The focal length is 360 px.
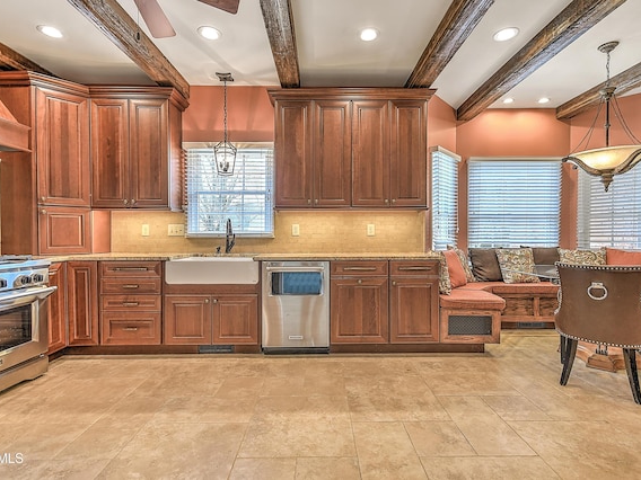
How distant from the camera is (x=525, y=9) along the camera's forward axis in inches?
99.8

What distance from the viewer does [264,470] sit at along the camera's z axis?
5.46 feet

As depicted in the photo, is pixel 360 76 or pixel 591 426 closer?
pixel 591 426

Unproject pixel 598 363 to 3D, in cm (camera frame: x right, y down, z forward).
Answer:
(222, 98, 283)

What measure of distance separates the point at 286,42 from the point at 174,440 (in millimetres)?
2689

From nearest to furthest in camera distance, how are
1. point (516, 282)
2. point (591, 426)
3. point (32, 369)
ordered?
point (591, 426) < point (32, 369) < point (516, 282)

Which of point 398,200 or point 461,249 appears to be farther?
point 461,249

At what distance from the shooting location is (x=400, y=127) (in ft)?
11.5

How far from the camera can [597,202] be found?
14.6ft

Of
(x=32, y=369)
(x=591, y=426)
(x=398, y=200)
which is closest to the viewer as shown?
(x=591, y=426)

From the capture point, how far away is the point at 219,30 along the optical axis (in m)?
2.82

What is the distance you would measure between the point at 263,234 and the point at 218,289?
2.70 ft

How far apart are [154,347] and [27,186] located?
176cm

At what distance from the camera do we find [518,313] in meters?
4.05

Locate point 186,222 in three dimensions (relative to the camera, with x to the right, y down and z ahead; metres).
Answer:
(-1.39, -0.18, 3.78)

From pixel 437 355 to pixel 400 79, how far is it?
2715mm

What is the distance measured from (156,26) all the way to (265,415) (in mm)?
2258

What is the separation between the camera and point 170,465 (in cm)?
171

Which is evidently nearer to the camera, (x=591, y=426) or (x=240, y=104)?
(x=591, y=426)

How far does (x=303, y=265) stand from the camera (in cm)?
320

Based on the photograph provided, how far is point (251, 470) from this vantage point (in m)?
1.66

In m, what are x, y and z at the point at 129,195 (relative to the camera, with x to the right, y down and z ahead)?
(-1.83, -0.43, 3.47)

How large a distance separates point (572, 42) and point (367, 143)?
178cm
